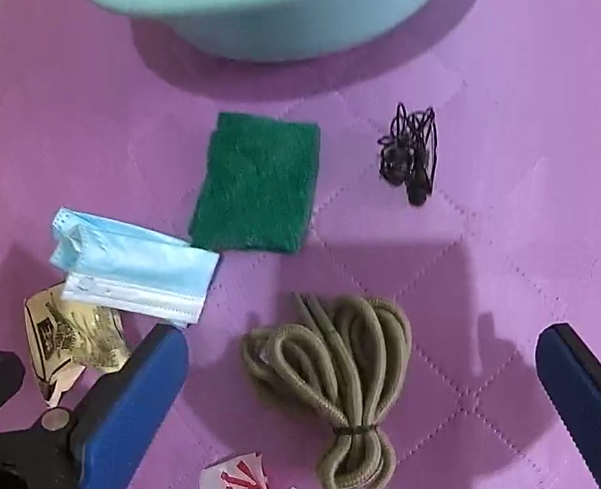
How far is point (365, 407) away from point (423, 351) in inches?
1.52

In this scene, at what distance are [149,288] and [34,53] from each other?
28.4 cm

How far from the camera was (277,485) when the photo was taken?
0.187 metres

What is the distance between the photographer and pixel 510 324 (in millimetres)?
177

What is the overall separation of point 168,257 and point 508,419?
17.6 cm

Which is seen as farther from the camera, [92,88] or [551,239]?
[92,88]

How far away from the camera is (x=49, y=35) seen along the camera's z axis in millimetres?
308

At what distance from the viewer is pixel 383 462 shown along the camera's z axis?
0.525ft

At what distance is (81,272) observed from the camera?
0.161m

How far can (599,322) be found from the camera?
16.4 centimetres

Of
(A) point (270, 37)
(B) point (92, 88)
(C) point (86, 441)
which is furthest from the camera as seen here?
(B) point (92, 88)

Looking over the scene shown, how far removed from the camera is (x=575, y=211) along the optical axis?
18.0cm

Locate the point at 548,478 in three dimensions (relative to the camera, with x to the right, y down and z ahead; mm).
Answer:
(111, 116, 154)

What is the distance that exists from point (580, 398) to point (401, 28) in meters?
0.230

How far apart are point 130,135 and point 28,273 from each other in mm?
119

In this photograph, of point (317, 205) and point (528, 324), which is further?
point (317, 205)

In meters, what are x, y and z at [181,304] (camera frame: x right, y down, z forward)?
(-0.061, 0.031, 0.209)

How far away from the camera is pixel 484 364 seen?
0.177m

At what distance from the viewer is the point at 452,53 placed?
0.220 meters

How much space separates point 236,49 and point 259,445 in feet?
0.679

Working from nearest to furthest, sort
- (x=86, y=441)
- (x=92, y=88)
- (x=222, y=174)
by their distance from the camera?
(x=86, y=441)
(x=222, y=174)
(x=92, y=88)

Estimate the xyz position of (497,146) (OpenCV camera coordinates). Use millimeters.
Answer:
(102, -50, 200)

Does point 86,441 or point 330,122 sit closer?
point 86,441
